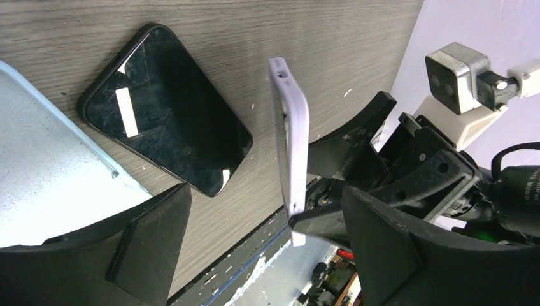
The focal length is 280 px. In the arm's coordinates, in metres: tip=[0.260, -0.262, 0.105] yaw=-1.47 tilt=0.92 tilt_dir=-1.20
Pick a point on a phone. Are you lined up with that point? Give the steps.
Phone: at (152, 104)
Going straight down, the gripper lands at: (170, 134)
Offset right in the picture ≈ -0.006 m
Offset up in the picture ≈ 0.026 m
Picture right, in the arm's axes = (cos(yaw), sin(yaw)) = (cos(-1.47), sin(-1.47)) = (0.101, -0.995)
Picture up, in the arm's axes = (-sin(yaw), cos(yaw)) = (0.995, 0.101)
Move = offset right * picture right + offset up * picture up = -0.006 * (0.101, -0.995) + 0.026 * (0.995, 0.101) = (0.025, 0.009) m
Goal = tip + move = (0.260, -0.262) + (0.025, 0.009) = (0.285, -0.253) m
Length of the move = sqrt(0.025^2 + 0.009^2) = 0.027 m
Lined up (within 0.02 m)? 0.027 >= 0.02, so no
